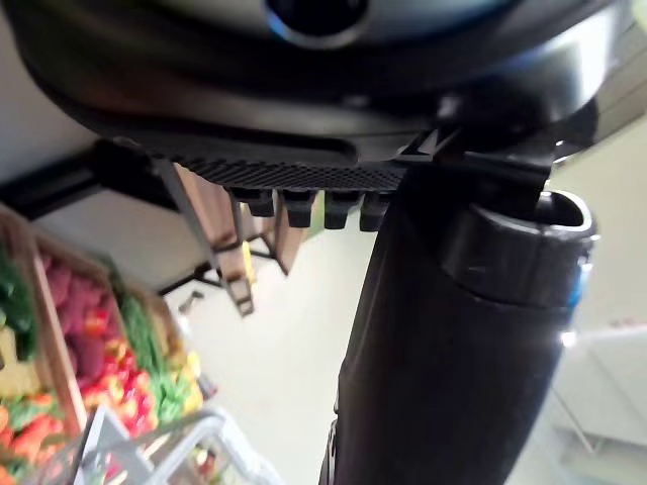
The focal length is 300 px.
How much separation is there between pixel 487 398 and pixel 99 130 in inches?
3.29

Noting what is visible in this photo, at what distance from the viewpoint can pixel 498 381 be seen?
57 millimetres

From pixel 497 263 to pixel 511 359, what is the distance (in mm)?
19

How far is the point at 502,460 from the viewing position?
62 mm

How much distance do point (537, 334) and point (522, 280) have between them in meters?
0.012

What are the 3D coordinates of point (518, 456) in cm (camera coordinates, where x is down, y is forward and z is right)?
(4.1, 6.2, 3.7)

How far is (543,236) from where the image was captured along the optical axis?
0.048 meters

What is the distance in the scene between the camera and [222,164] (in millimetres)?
66

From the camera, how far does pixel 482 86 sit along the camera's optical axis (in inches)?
1.61

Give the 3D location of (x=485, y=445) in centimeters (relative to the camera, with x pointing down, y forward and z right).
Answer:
(3.9, 6.2, 3.1)

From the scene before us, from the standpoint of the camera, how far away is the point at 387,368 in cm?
6.5

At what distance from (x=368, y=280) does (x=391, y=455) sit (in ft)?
0.135

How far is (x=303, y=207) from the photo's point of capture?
0.142 meters

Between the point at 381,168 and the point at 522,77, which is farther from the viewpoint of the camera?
the point at 381,168

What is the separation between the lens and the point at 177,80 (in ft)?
0.134

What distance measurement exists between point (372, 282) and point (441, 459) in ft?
0.135

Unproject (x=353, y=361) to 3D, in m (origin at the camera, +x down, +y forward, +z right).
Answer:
(0.027, 0.078, 0.004)

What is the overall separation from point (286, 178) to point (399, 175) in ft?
0.104

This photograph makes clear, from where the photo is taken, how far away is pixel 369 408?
0.235ft

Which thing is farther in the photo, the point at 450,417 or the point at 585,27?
the point at 450,417

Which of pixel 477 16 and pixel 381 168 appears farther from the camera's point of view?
pixel 381 168
